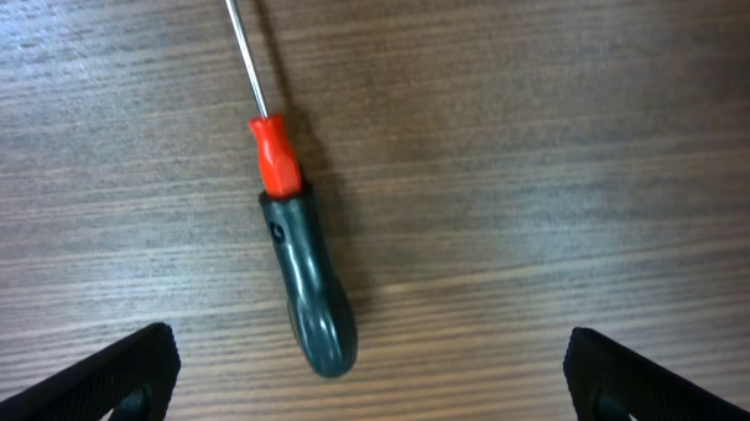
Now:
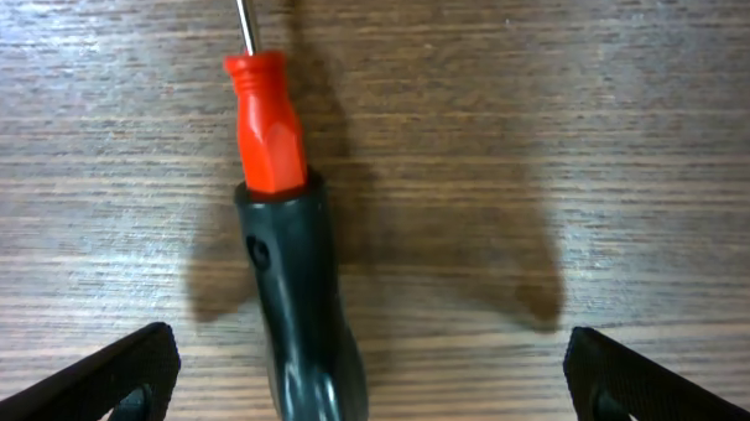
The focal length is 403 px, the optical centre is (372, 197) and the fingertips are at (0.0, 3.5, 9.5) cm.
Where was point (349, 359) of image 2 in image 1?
[340, 301]
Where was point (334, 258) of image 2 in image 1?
[322, 235]
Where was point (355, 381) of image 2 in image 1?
[346, 314]
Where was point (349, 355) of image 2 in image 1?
[339, 299]
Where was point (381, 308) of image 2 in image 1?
[358, 267]
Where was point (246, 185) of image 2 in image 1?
[266, 192]
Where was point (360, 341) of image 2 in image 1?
[349, 291]
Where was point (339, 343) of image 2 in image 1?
[332, 289]
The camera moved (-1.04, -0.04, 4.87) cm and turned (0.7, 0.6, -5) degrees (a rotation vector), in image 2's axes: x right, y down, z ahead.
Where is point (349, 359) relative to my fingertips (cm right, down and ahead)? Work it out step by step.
Same point in image 1: (340, 301)
Lens distortion: small
Without the rotation = (340, 301) rotated by (-0.7, -0.6, 5) degrees = (326, 303)
Shift in y = 303 - 359 = -56 px
Pixels from centre = 303 - 197 = 106 px
Depth = (focal length × move down - pixels from centre × move ahead) / shift = (403 × (-0.04) - 106 × 4.87) / (-56) = (-16.12 - 516.22) / (-56) = -532.34 / (-56) = 9.5 cm
Right of the camera = (x - centre x) × depth / focal length = (349 - 372) × 9.5 / 403 = -0.5 cm
Down from the camera = (y - centre y) × depth / focal length = (359 - 197) × 9.5 / 403 = 3.8 cm
Offset = (right, down, depth) - fingertips = (-0.5, 3.8, 9.5) - (0.0, 3.5, 9.5) = (-0.5, 0.3, 0.0) cm
Between the fingers? yes
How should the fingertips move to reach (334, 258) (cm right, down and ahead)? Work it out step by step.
Same point in image 1: (322, 235)
Lens distortion: small
Without the rotation = (322, 235) rotated by (-0.7, -0.6, 5) degrees = (314, 235)
Shift in y = 235 - 258 = -23 px
Pixels from centre = 235 - 197 = 38 px
Depth = (focal length × move down - pixels from centre × move ahead) / shift = (403 × (-0.04) - 38 × 4.87) / (-23) = (-16.12 - 185.06) / (-23) = -201.18 / (-23) = 8.7 cm
Right of the camera = (x - centre x) × depth / focal length = (334 - 372) × 8.7 / 403 = -0.8 cm
Down from the camera = (y - centre y) × depth / focal length = (258 - 197) × 8.7 / 403 = 1.3 cm
Offset = (right, down, depth) - fingertips = (-0.8, 1.3, 8.7) - (0.0, 3.5, 9.5) = (-0.8, -2.2, -0.8) cm
Between the fingers? no
